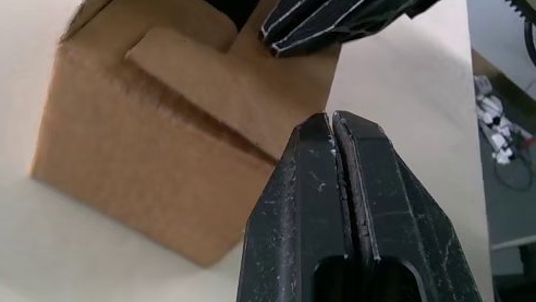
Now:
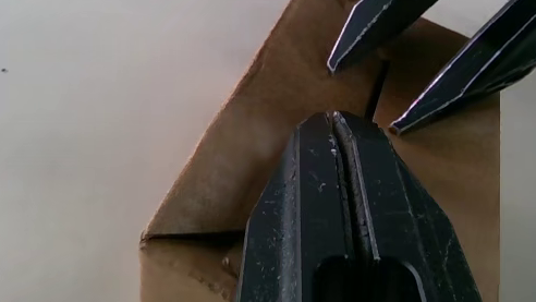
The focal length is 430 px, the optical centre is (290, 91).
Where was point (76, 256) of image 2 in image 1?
out of view
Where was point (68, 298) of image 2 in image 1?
out of view
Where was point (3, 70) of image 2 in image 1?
out of view
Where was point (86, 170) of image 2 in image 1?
out of view
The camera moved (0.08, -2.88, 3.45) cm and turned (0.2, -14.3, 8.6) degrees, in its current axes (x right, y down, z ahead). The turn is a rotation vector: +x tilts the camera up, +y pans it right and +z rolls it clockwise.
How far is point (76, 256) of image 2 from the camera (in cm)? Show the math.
Match in image 1: out of view, so can't triangulate
Estimated depth ~ 12.8 cm
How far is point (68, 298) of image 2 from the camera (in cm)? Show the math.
Match in image 1: out of view, so can't triangulate
Estimated depth ~ 12.0 cm
